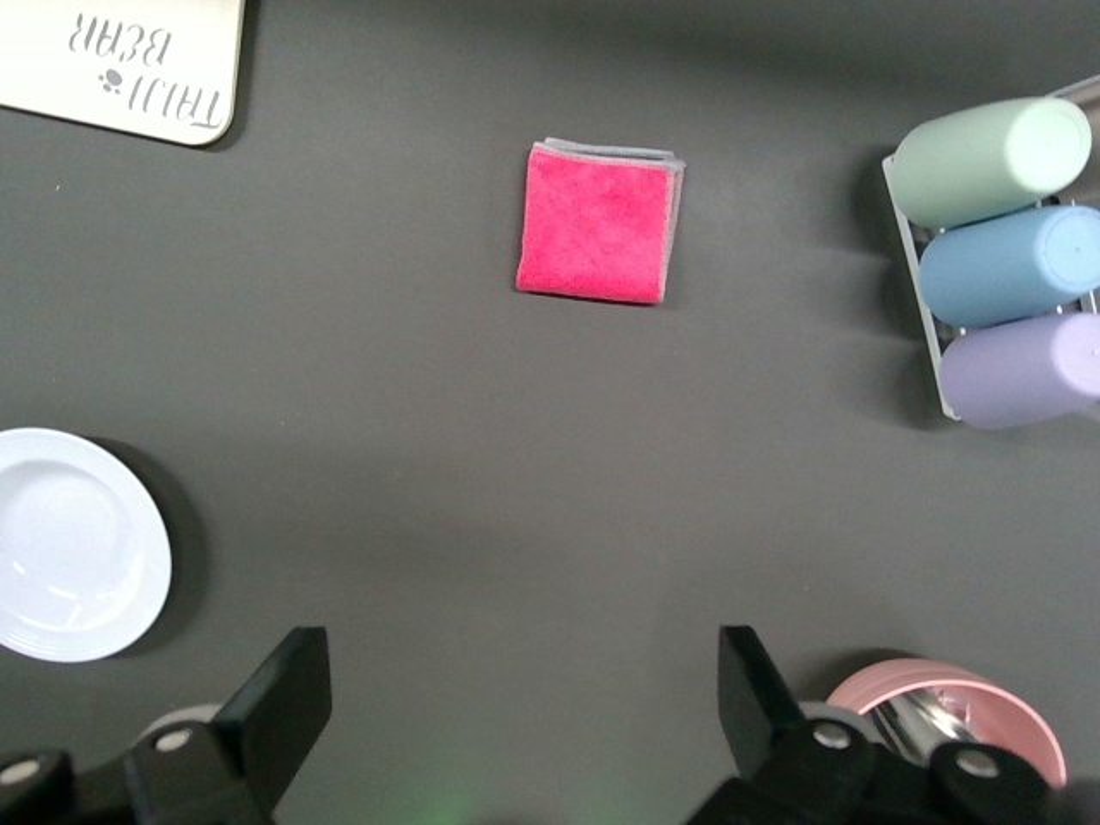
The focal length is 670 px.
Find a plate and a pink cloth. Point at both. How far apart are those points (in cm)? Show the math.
Plate: at (86, 557), depth ≈ 61.9 cm
Pink cloth: at (602, 210), depth ≈ 53.2 cm
Offset in the image plane ≈ 56.3 cm
Depth offset = 61.9 - 53.2 = 8.7 cm
Distance = √(offset in the image plane² + depth offset²) = √(56.3² + 8.7²) = 57.0 cm
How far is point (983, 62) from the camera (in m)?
0.513
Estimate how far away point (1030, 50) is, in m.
0.510
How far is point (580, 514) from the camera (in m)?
0.594
